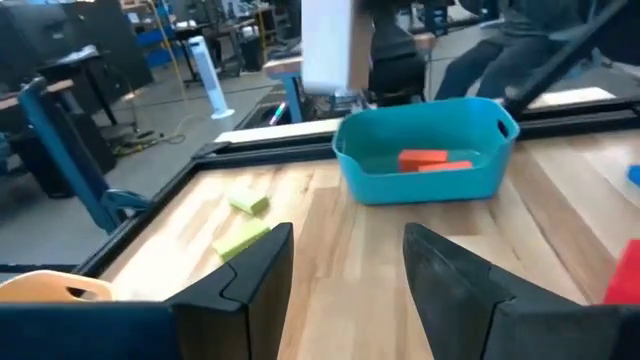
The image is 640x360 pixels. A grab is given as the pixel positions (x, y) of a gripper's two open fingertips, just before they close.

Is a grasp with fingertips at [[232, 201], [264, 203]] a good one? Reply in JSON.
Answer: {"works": false, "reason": "too_narrow"}

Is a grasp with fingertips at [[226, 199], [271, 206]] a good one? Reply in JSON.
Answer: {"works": true}

